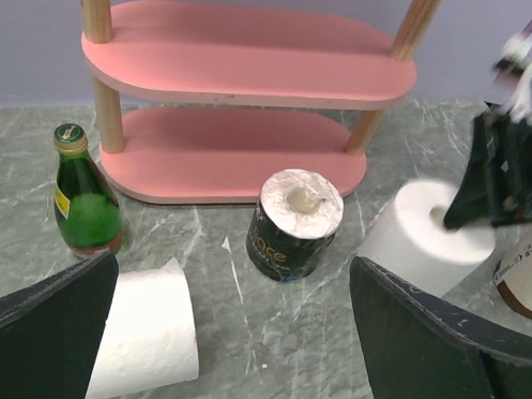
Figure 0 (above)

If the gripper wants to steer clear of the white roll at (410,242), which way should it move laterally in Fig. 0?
Left.
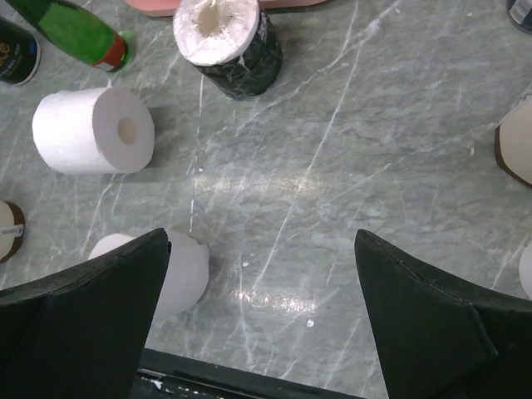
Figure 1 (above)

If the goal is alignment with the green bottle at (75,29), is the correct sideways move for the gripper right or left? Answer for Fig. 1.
Left.
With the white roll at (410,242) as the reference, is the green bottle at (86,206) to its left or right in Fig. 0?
Left.
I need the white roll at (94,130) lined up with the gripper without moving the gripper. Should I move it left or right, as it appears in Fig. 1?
Right.
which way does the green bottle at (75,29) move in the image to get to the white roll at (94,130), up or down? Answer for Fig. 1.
Down.
